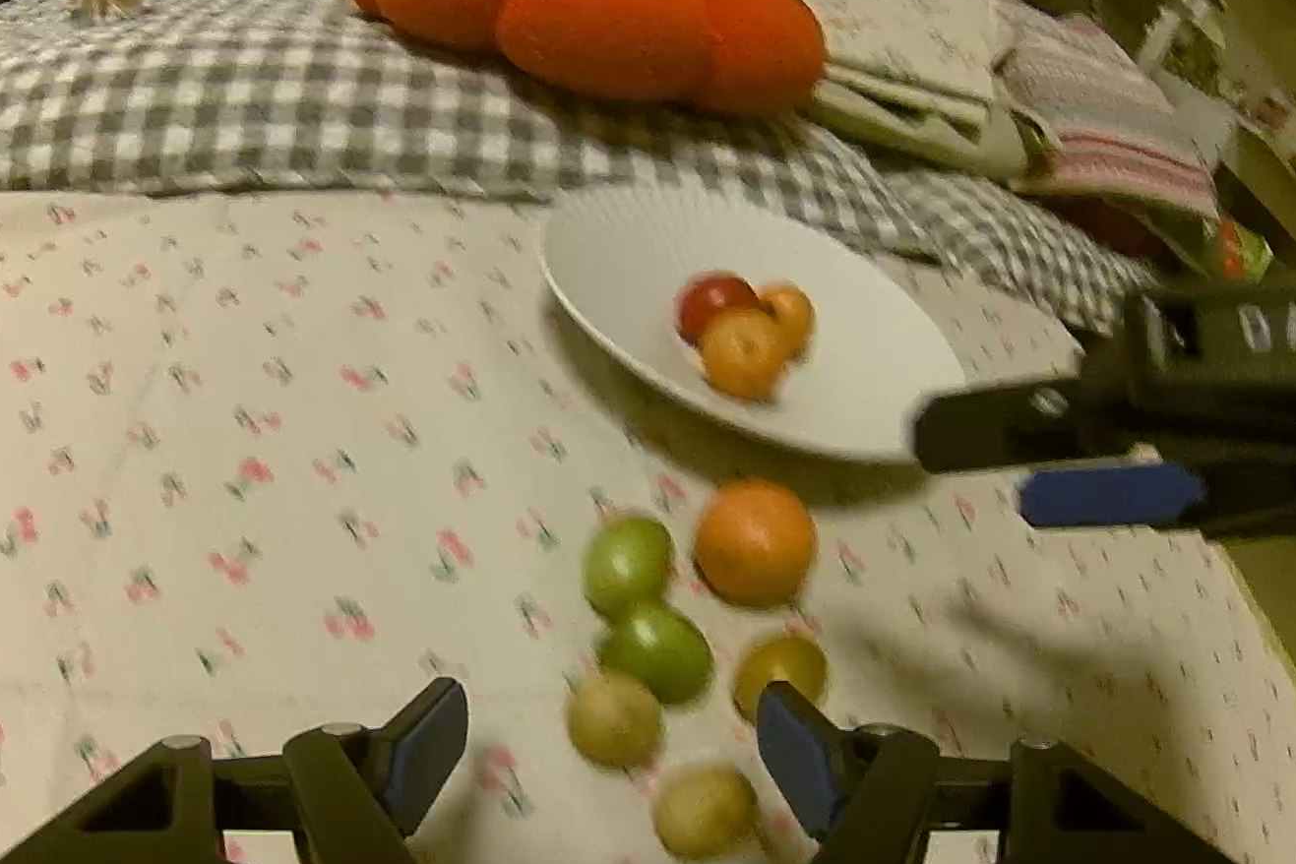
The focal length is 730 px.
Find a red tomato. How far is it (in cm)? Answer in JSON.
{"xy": [709, 293], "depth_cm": 32.0}
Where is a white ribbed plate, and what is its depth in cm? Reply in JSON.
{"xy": [622, 248], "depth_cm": 34.2}
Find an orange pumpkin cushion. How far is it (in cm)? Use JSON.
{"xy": [611, 18], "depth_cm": 34.1}
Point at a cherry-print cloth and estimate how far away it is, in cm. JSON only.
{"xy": [233, 470], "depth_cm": 22.6}
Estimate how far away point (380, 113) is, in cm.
34.9
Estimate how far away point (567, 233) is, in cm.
31.4
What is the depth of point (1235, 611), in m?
0.331
